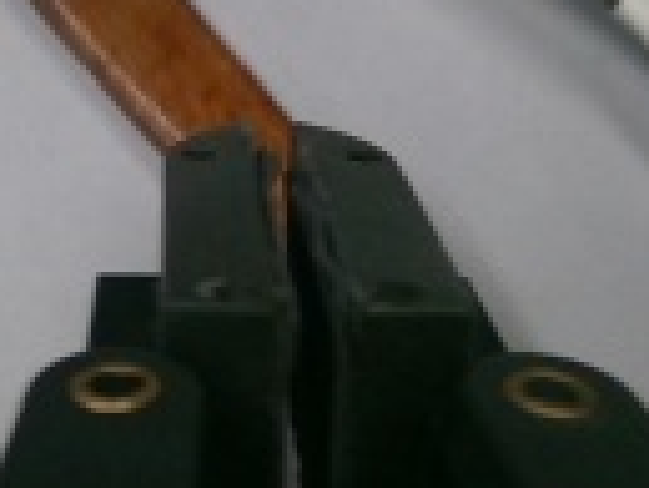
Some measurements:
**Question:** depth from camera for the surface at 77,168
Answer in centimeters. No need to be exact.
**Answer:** roughly 13 centimeters

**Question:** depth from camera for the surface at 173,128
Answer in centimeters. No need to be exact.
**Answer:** roughly 12 centimeters

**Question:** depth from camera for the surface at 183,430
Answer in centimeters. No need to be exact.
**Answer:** roughly 6 centimeters

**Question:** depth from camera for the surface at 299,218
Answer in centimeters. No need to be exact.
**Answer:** roughly 9 centimeters

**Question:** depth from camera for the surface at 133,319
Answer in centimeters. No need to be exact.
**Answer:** roughly 8 centimeters

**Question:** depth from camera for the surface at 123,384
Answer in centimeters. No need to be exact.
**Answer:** roughly 7 centimeters

